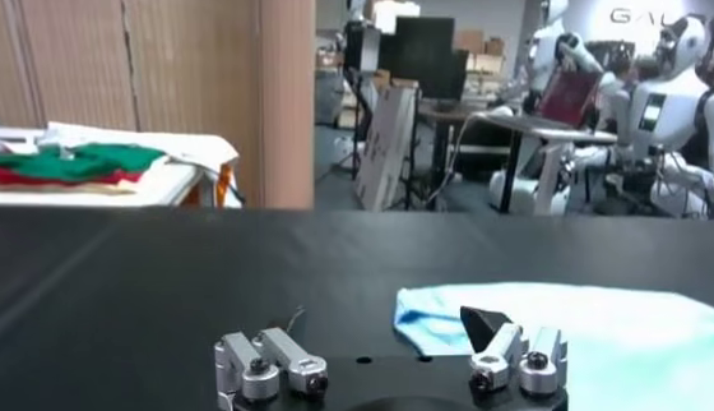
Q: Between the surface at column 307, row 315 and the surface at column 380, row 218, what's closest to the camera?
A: The surface at column 307, row 315
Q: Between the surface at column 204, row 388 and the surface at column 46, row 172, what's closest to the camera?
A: The surface at column 204, row 388
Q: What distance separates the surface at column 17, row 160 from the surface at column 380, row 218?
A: 63.7cm
